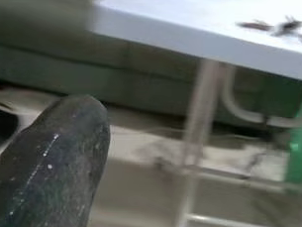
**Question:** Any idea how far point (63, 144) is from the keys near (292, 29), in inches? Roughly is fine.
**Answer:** My estimate is 25 in.

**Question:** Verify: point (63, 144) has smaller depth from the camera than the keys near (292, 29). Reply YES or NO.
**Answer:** YES

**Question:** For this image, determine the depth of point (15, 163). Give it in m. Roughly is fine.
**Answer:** 0.07 m or so.

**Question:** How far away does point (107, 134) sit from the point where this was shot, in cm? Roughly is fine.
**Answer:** Estimated at 10 cm.

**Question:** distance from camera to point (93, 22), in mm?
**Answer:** It's about 608 mm away.

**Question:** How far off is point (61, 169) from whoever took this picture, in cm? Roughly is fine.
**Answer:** About 7 cm.

